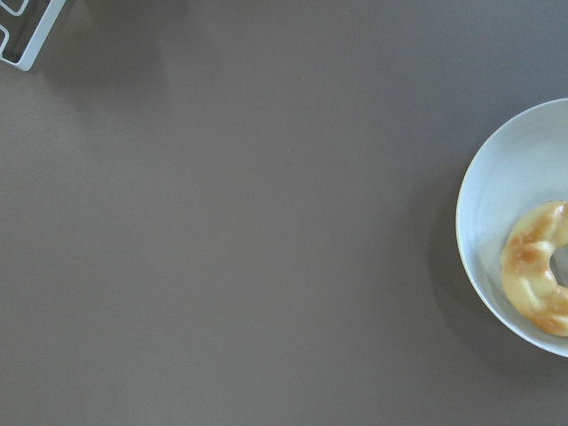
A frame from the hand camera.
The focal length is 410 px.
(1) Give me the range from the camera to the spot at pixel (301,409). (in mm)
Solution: 339
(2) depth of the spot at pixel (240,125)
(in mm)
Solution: 368
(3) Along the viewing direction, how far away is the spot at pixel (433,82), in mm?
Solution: 356
